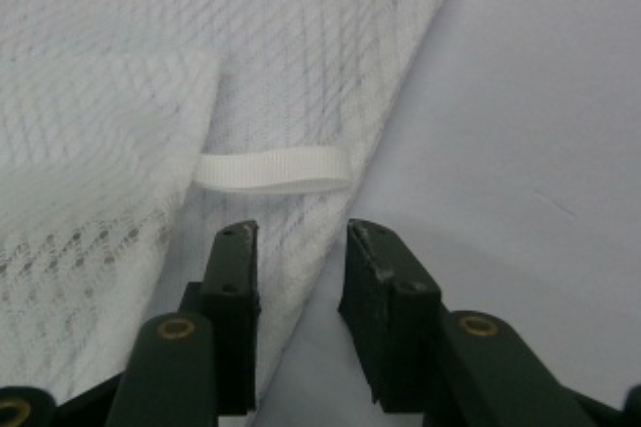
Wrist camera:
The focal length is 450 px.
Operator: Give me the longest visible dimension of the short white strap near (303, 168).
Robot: It's 40 millimetres long.
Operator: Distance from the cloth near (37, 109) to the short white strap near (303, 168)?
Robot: Estimated: 94 millimetres.
